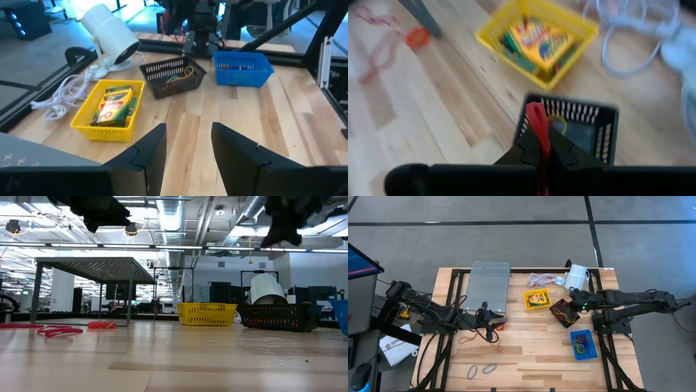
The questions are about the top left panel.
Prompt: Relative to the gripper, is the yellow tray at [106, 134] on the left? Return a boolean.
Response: True

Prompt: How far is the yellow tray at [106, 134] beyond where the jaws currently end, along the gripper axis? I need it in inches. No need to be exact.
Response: 8 inches.

